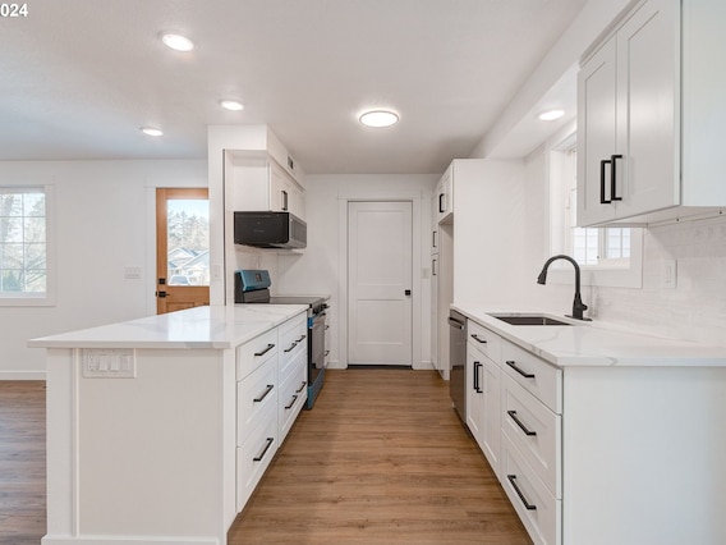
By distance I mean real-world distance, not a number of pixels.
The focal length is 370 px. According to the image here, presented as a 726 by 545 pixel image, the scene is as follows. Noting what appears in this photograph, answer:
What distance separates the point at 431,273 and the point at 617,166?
125 inches

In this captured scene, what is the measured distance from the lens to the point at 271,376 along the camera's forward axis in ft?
7.15

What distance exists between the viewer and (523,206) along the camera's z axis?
319cm

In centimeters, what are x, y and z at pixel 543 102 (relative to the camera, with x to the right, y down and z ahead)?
(104, -97, 210)

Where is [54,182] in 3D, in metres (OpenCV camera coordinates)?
(-3.35, -0.98, 4.21)

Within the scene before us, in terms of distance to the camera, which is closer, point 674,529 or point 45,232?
point 674,529

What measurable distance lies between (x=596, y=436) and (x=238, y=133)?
3.09 meters

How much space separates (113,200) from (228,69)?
2.82 m

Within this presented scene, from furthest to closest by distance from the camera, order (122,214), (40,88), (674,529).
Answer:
(122,214), (40,88), (674,529)

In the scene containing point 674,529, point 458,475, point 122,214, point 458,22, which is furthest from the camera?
point 122,214

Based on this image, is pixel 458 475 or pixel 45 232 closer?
pixel 458 475

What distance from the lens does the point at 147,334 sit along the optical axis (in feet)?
5.56

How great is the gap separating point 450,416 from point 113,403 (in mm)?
2371

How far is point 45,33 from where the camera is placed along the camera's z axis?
1.92 meters

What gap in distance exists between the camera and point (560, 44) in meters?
1.81

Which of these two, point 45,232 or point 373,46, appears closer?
point 373,46

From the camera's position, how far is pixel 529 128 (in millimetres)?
2493

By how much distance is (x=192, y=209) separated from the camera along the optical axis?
4.26 meters

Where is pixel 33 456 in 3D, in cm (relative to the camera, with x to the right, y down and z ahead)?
(-212, 118, 250)

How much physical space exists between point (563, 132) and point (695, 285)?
1.46 meters

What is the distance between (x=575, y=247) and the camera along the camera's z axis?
254 centimetres

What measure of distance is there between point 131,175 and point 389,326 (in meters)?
3.39

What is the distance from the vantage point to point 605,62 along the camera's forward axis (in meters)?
1.43
